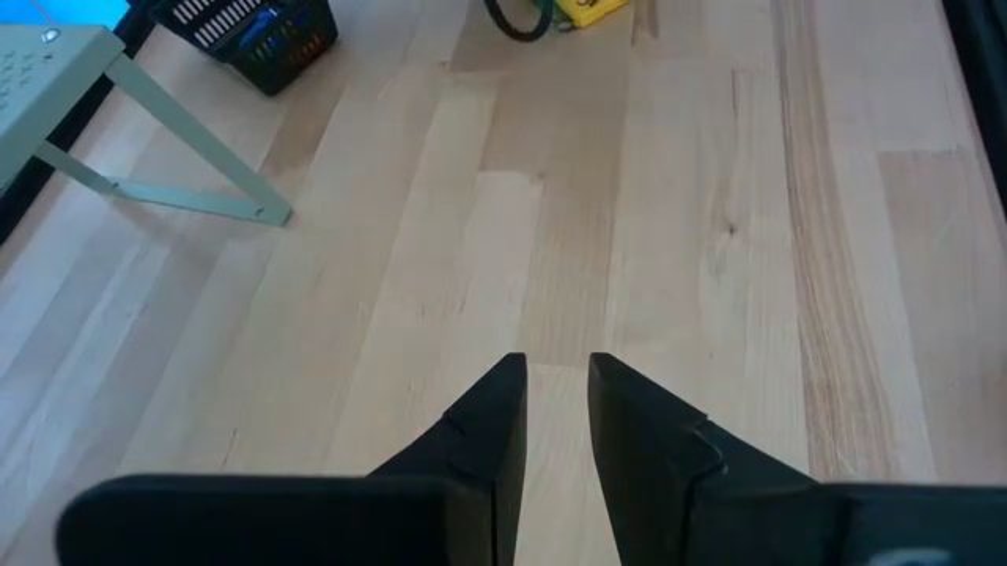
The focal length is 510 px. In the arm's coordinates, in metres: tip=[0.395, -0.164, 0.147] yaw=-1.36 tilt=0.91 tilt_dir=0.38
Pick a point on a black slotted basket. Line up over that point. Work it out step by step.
Black slotted basket: pixel (271, 49)
Where the gripper would land: (599, 493)
Offset right in the picture ≈ -0.234 m
Offset up in the picture ≈ 0.349 m
Picture right, in the arm's axes = (cos(yaw), sin(yaw)) = (cos(-1.36), sin(-1.36)) = (0.209, -0.978)
Picture up, in the arm's axes = (-sin(yaw), cos(yaw)) = (0.978, 0.209)
Move = offset right × picture right + offset up × picture up = -0.234 × (0.209, -0.978) + 0.349 × (0.978, 0.209) = (0.292, 0.302) m
Target = tip + move = (0.395, -0.164) + (0.292, 0.302) = (0.687, 0.138) m
Distance to move = √(0.292² + 0.302²) = 0.420 m
Lined up before the move (within 0.02 m)? 0.420 ≥ 0.02, so no
